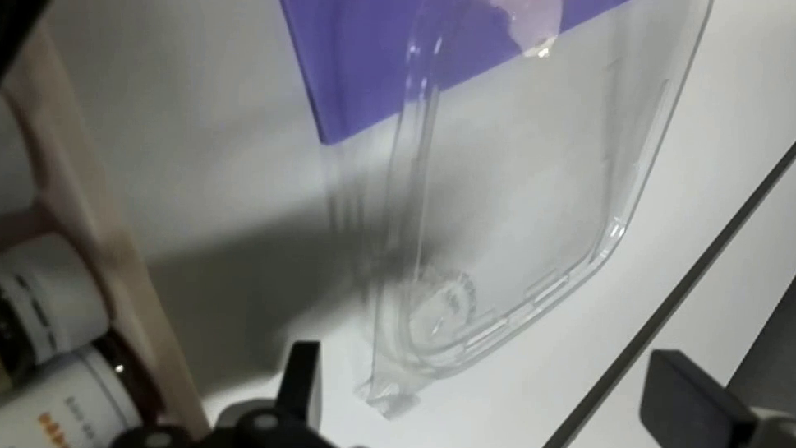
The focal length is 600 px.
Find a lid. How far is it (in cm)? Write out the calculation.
Position in the image: (39, 272)
Opposite edges: (23, 242), (80, 346)
Size in pixels = √((80 − 23)² + (346 − 242)²) = 119 px
Actual size ≈ 2.1 cm
Distance = focal length × actual size / size in pixels = 600 × 2.1 / 119 = 10.6 cm
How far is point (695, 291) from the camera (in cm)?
42.0
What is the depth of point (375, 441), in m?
0.21
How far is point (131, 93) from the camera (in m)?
0.13
